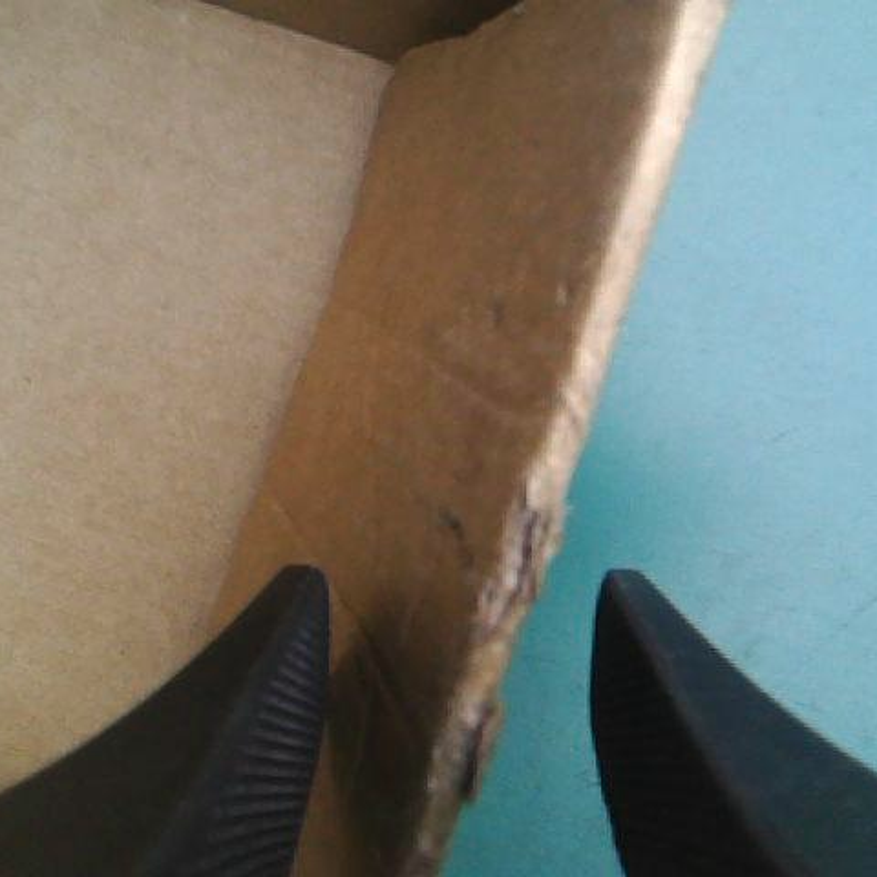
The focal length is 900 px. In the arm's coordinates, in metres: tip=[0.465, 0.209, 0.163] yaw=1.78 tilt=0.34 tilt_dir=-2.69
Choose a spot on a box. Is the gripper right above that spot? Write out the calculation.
Box: at (247, 293)
Going straight down, the gripper lands at: (461, 633)
Gap right in the image ≈ -0.049 m
Gap up in the image ≈ 0.050 m
Image right, in the arm's axes = (cos(yaw), sin(yaw)) = (cos(1.78), sin(1.78)) = (-0.208, 0.978)
Image up, in the arm's axes = (-sin(yaw), cos(yaw)) = (-0.978, -0.208)
Move = gap right × image right + gap up × image up = -0.049 × (-0.208, 0.978) + 0.050 × (-0.978, -0.208) = (-0.039, -0.058) m
Target = tip + move = (0.465, 0.209) + (-0.039, -0.058) = (0.426, 0.151) m
Length of the move = √((-0.039)² + (-0.058)²) = 0.070 m
Lined up (within 0.02 m)? 0.070 ≥ 0.02, so no
